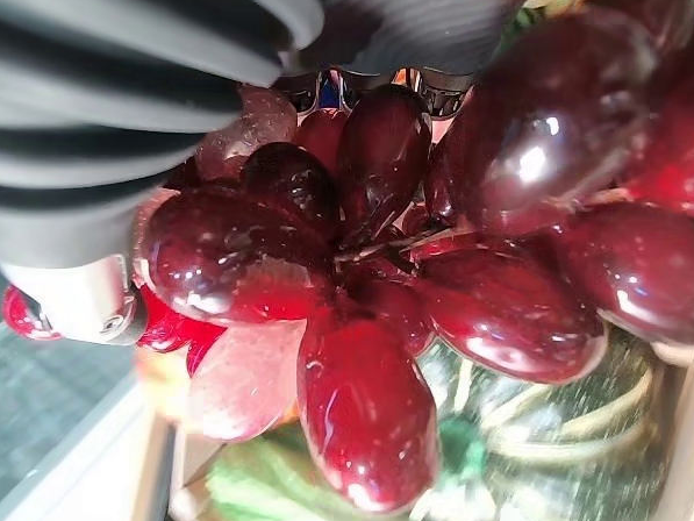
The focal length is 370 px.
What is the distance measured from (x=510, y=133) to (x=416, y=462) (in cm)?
6.5

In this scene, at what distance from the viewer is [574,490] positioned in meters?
0.237

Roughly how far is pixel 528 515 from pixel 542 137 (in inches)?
11.37

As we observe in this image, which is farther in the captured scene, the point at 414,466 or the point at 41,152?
the point at 414,466

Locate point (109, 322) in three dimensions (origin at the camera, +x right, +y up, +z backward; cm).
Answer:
(-5.0, -1.3, -7.6)

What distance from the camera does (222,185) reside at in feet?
0.284

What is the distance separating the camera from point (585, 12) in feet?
0.216

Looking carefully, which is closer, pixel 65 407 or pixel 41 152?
pixel 41 152

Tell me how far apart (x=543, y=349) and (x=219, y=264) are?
67 millimetres

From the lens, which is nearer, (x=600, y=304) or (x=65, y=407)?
(x=600, y=304)

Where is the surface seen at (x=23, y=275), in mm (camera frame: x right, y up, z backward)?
(-54, -2, -60)

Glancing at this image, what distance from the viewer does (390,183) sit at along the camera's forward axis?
0.088 metres

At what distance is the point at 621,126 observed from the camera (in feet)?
0.211

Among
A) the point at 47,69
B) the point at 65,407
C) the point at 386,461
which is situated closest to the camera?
the point at 47,69

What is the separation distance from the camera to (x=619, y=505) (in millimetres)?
230

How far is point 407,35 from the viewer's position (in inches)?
2.99

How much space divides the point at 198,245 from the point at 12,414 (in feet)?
3.346

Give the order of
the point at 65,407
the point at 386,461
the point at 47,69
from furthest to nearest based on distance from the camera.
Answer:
the point at 65,407, the point at 386,461, the point at 47,69

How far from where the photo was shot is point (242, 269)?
71 millimetres

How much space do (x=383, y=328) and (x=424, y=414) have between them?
1.9cm

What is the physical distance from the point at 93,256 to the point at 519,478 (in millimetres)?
298

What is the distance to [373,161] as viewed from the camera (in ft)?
0.290

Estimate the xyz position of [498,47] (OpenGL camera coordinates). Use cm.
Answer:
(3.1, 4.4, -8.1)
